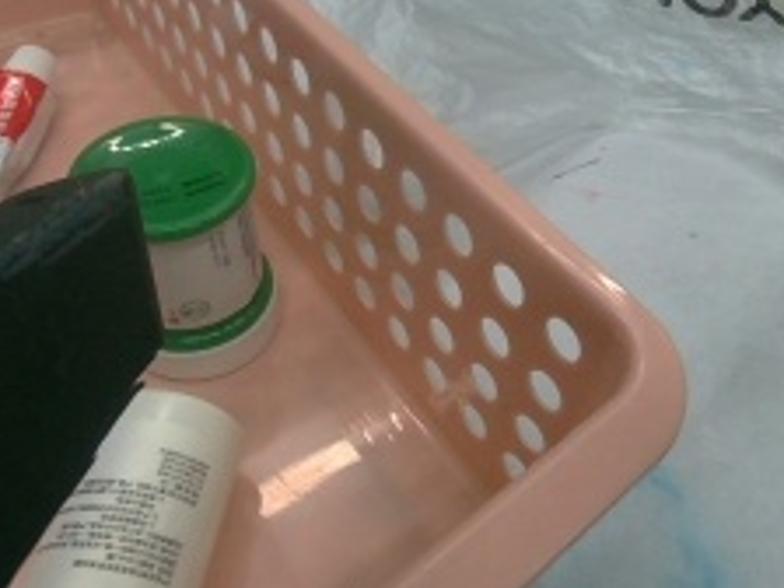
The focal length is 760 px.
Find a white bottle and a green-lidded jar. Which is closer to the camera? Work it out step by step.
White bottle: pixel (113, 572), depth ~ 13.4 cm
Green-lidded jar: pixel (187, 159), depth ~ 17.2 cm
Compare the depths: 13.4 < 17.2
Closer to the camera: white bottle
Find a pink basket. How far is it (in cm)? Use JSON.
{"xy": [453, 404], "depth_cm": 17.7}
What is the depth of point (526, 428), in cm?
15.5
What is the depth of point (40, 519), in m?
0.064
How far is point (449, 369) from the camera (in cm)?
17.1
